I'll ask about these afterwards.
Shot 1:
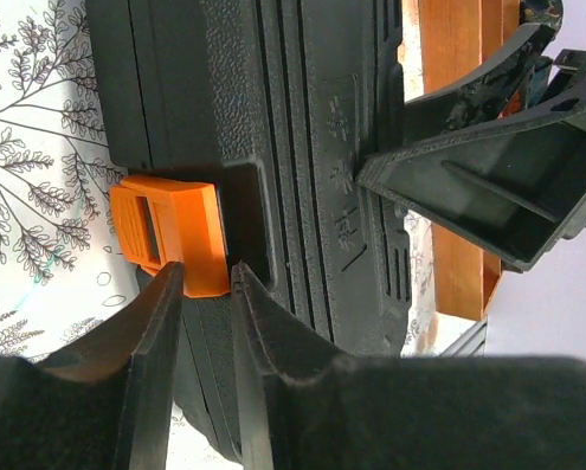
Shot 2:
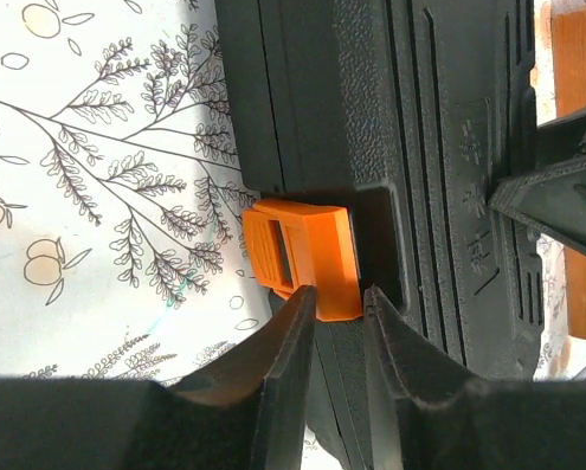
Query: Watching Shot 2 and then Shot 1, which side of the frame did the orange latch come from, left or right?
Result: right
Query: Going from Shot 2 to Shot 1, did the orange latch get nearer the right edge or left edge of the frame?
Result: left edge
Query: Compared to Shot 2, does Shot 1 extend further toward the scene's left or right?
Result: right
